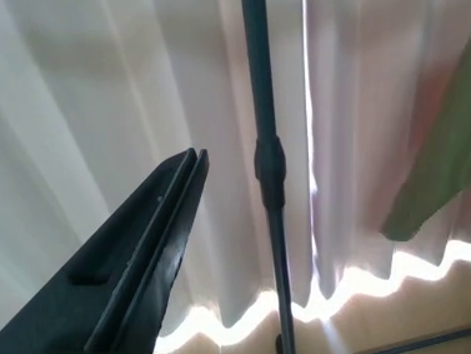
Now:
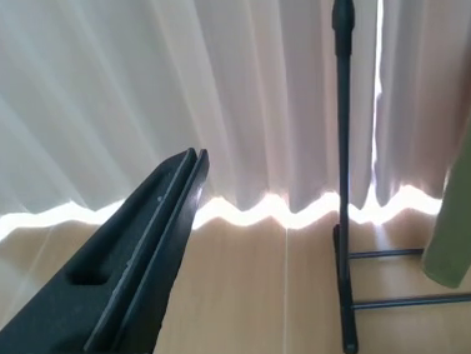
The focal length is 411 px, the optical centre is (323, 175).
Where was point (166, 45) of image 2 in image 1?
[35, 170]
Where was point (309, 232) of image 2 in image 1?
[247, 345]
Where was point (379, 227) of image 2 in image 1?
[327, 322]
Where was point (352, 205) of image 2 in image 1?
[295, 304]
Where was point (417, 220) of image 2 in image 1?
[368, 307]
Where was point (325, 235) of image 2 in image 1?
[267, 349]
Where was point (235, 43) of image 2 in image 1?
[129, 157]
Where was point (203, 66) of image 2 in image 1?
[89, 188]
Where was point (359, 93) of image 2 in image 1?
[289, 194]
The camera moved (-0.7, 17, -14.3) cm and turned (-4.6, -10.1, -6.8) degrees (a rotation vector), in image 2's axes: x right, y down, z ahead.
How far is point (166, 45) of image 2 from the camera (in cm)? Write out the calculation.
In image 1: (35, 170)
Lens distortion: small
Corrected for the turn = (35, 170) rotated by (4.6, 10.1, 6.8) degrees = (135, 112)
Parallax in y = 112 - 45 = 67 px
Pixels from centre = 112 - 175 = -63 px
Depth = (focal length * move down - pixels from centre * move ahead) / parallax = (411 * 17 - (-63) * (-14.3)) / 67 = (6987 - 900.9) / 67 = 6086.1 / 67 = 90.8 cm
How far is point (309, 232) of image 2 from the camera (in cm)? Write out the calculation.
In image 1: (247, 345)
Lens distortion: small
Corrected for the turn = (247, 345) rotated by (4.6, 10.1, 6.8) degrees = (305, 299)
Parallax in y = 299 - 232 = 67 px
Pixels from centre = 299 - 175 = 124 px
Depth = (focal length * move down - pixels from centre * move ahead) / parallax = (411 * 17 - 124 * (-14.3)) / 67 = (6987 - (-1773.2)) / 67 = 8760.2 / 67 = 130.7 cm
